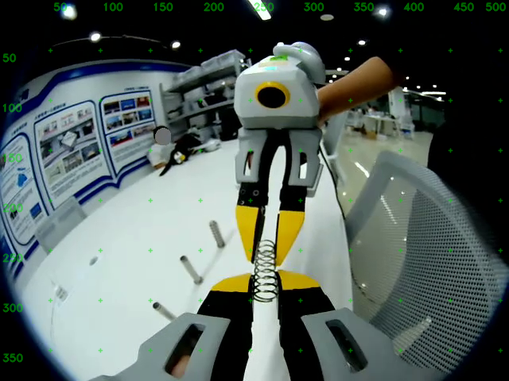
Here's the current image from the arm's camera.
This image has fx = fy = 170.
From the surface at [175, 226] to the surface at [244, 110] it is thirty-six centimetres.
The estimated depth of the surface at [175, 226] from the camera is thirty-nine centimetres.
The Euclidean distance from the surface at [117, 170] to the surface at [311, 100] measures two hundred forty-one centimetres.
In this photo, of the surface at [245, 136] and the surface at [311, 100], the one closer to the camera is the surface at [311, 100].
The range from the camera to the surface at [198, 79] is two hundred seven centimetres.
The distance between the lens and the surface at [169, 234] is thirty-seven centimetres.
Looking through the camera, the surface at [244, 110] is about fourteen centimetres away.
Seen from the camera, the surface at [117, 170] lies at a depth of one hundred sixty centimetres.
